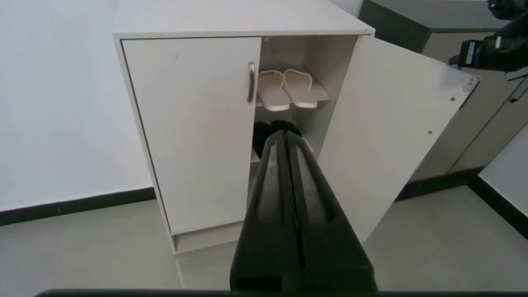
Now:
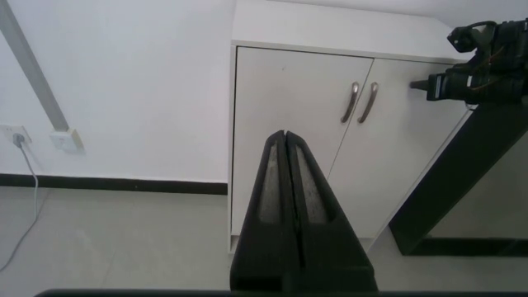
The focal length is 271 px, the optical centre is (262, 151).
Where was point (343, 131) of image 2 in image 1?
[252, 110]
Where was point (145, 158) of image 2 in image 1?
[62, 178]
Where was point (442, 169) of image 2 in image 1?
hidden
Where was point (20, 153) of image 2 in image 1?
out of view
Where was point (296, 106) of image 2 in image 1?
[200, 93]
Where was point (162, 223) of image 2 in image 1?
[97, 242]
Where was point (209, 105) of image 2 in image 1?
[122, 108]
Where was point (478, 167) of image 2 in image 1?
hidden
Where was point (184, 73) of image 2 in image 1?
[85, 78]
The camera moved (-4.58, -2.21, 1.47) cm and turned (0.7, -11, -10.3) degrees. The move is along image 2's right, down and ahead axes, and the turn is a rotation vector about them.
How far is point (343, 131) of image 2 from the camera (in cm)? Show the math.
In image 1: (252, 110)
Lens distortion: small
Without the rotation = (252, 110) rotated by (-0.7, 11, 10.3) degrees = (311, 116)
Shift in x = 311 - 343 = -32 px
Pixels from centre = 311 - 262 = 49 px
Depth = (focal length * move right - pixels from centre * move ahead) / shift = (271 * (-4.58) - 49 * 1.47) / (-32) = (-1241.18 - 72.03) / (-32) = -1313.21 / (-32) = 41.0 cm
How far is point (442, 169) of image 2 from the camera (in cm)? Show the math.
In image 1: hidden, so can't triangulate
Depth by eye: about 60.4 cm
